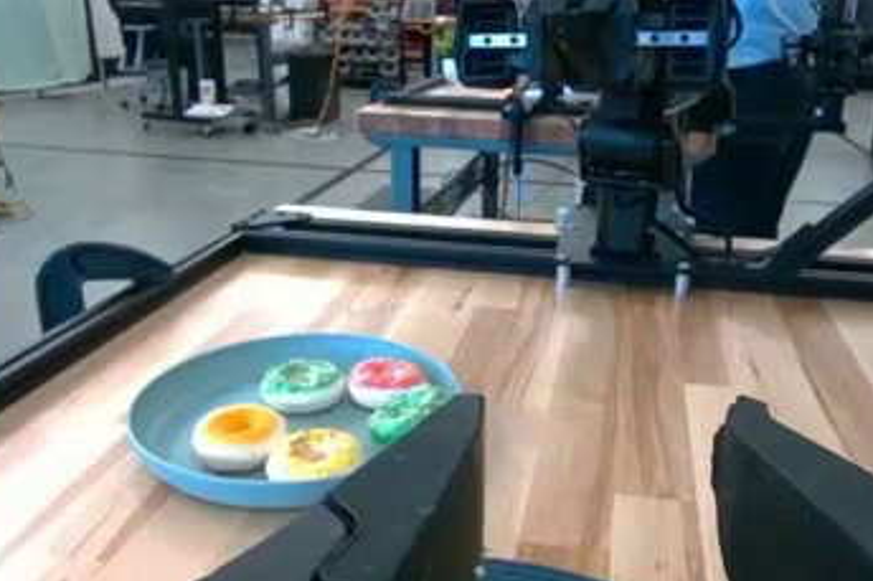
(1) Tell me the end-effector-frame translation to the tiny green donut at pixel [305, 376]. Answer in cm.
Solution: 16 cm to the left, 17 cm down, 37 cm forward
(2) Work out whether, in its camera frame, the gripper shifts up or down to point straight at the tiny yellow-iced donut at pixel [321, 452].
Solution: down
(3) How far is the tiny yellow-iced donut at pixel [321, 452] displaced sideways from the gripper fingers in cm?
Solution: 13 cm to the left
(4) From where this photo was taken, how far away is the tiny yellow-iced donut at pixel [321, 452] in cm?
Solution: 43 cm
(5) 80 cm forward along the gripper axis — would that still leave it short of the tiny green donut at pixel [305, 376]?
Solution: no
